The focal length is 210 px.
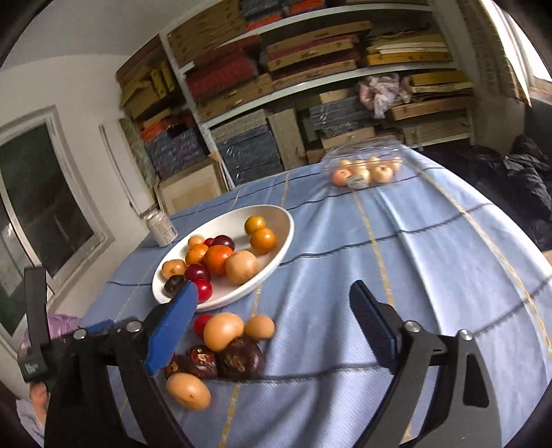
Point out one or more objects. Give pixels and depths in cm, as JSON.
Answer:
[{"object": "white bowl", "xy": [221, 221], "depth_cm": 44.0}, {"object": "tan fruit", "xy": [223, 331], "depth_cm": 18.2}, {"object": "pale drink can", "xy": [161, 229], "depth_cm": 50.2}]

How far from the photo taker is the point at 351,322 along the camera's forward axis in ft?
0.589

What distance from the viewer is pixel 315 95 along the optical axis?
1.124 metres

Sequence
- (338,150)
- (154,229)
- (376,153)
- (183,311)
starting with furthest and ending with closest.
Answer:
1. (154,229)
2. (338,150)
3. (376,153)
4. (183,311)

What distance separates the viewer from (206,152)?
1.453 m

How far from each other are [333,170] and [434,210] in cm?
24.1

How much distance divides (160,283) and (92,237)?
4.360 ft

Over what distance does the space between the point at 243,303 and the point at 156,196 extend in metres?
1.668

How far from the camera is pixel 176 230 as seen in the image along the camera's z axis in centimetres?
59.8

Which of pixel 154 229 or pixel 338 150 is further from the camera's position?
pixel 154 229

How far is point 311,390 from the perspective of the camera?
0.136 m

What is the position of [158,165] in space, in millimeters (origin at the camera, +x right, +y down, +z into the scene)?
(-972, -525, 1569)

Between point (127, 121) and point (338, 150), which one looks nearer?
point (338, 150)

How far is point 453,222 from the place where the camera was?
0.213m

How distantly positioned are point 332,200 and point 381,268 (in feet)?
0.671

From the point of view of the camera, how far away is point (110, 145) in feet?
3.851

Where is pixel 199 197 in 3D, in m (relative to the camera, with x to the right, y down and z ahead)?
(-0.523, -0.212, 1.451)

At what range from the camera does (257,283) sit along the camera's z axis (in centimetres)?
24.0
